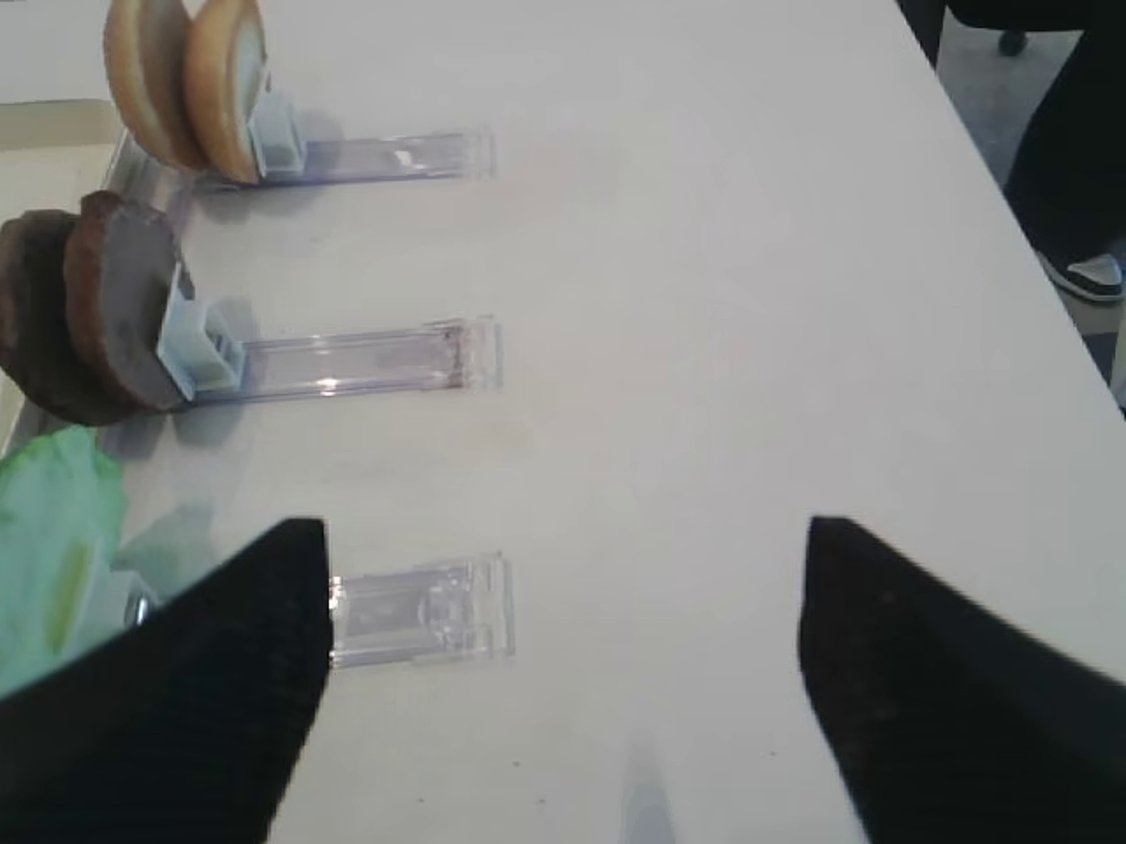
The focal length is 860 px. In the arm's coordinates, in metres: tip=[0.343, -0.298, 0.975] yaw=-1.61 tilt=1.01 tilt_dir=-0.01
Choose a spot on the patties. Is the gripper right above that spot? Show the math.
Patties: at (106, 317)
Where the gripper would land: (587, 832)
Error right in the picture ≈ -0.174 m
Error up in the picture ≈ 0.159 m
Picture right, in the arm's axes = (cos(yaw), sin(yaw)) = (cos(-1.61), sin(-1.61)) = (-0.039, -0.999)
Picture up, in the arm's axes = (-sin(yaw), cos(yaw)) = (0.999, -0.039)
Move = error right × picture right + error up × picture up = -0.174 × (-0.039, -0.999) + 0.159 × (0.999, -0.039) = (0.166, 0.168) m
Goal = tip + move = (0.343, -0.298) + (0.166, 0.168) = (0.509, -0.130) m
Length of the move = √(0.166² + 0.168²) = 0.236 m
Lined up (within 0.02 m)? 0.236 ≥ 0.02, so no
